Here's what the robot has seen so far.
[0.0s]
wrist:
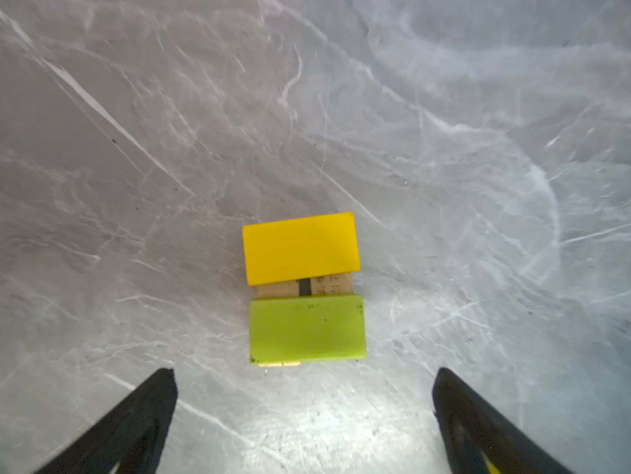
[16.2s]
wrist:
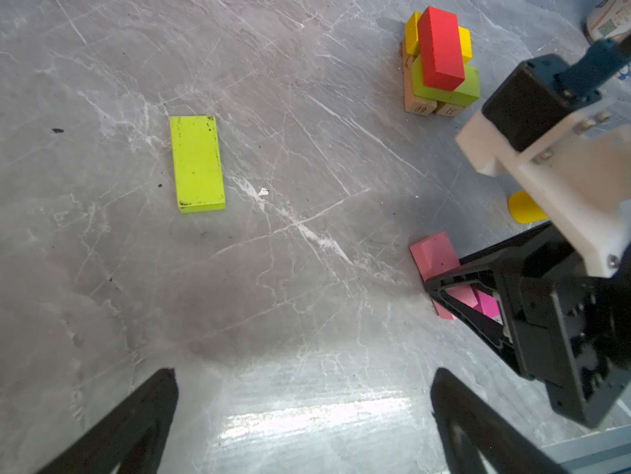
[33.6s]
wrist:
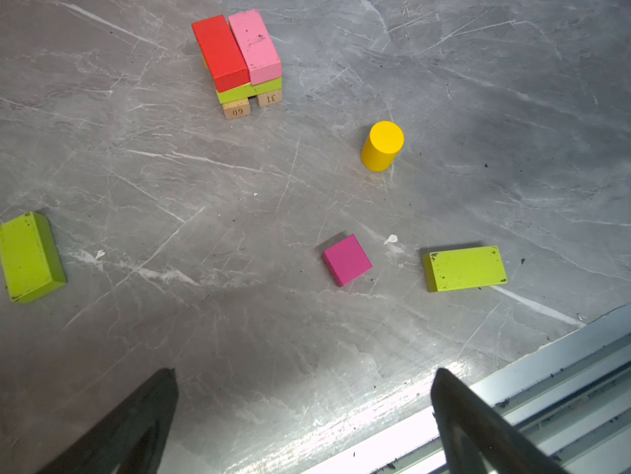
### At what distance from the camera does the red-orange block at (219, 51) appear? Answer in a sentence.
Measured from the camera, the red-orange block at (219, 51) is 21.9cm away.

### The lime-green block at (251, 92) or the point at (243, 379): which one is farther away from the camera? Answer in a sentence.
Checking the lime-green block at (251, 92) against the point at (243, 379), the farther from the camera turns out to be the lime-green block at (251, 92).

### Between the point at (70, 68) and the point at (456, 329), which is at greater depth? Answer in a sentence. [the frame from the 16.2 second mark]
Checking the point at (70, 68) against the point at (456, 329), the farther from the camera turns out to be the point at (456, 329).

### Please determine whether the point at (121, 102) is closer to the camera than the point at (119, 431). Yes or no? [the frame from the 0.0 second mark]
no

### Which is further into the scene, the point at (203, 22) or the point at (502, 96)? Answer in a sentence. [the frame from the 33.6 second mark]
Of the pair the point at (203, 22) and the point at (502, 96), the one farther out is the point at (502, 96).

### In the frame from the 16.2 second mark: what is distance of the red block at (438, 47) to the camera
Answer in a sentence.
The camera's distance to the red block at (438, 47) comes out to 21.8cm.

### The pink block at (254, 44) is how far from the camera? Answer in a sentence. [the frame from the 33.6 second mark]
The pink block at (254, 44) has a depth from the camera of 22.4cm.

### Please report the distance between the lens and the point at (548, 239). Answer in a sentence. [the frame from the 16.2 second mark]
From the lens, the point at (548, 239) is about 14.4cm away.

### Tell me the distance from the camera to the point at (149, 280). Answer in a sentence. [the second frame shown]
The point at (149, 280) sits 16.8cm from the camera.

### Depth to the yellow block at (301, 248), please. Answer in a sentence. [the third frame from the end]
The camera sees the yellow block at (301, 248) at a depth of 14.3cm.

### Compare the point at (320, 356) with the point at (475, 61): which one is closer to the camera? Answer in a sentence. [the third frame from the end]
In the comparison between the point at (320, 356) and the point at (475, 61), the closer to the camera is the point at (320, 356).

